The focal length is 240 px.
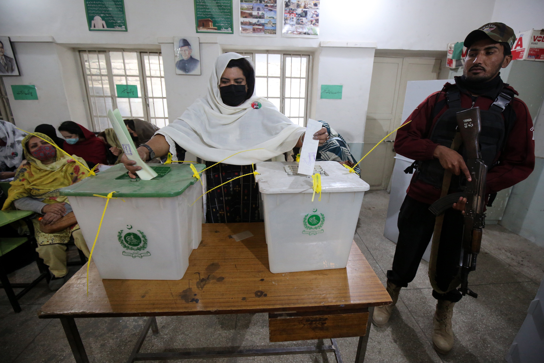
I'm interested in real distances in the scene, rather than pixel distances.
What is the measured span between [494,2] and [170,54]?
4176 mm

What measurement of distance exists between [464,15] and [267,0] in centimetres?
255

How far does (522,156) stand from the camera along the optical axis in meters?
1.07

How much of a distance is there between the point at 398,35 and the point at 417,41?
0.28 metres

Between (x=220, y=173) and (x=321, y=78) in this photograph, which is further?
(x=321, y=78)

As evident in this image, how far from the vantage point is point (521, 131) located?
41.8 inches

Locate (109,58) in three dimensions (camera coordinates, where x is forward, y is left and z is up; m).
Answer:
(3.21, 2.21, 1.66)

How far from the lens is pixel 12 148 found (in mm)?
2494

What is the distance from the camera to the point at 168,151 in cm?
112

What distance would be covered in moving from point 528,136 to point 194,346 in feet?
6.73

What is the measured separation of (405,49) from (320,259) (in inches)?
138

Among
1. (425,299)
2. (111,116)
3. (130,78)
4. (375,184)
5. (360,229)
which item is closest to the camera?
(111,116)

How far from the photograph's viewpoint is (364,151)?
151 inches

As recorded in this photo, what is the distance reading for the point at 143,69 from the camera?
3.27 meters

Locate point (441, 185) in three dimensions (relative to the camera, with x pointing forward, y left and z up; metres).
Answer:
(1.17, -0.83, -0.02)

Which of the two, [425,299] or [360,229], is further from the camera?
[360,229]

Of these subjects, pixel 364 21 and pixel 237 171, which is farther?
pixel 364 21

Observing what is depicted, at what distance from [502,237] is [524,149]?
7.24 feet

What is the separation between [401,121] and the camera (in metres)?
3.14

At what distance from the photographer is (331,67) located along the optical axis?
10.3 ft

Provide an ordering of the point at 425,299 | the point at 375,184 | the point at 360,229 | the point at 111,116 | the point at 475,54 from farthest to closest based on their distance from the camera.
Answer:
1. the point at 375,184
2. the point at 360,229
3. the point at 425,299
4. the point at 475,54
5. the point at 111,116

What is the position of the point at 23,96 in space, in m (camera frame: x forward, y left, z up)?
(3.01, 3.16, 1.08)

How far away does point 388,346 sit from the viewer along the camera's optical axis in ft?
4.67
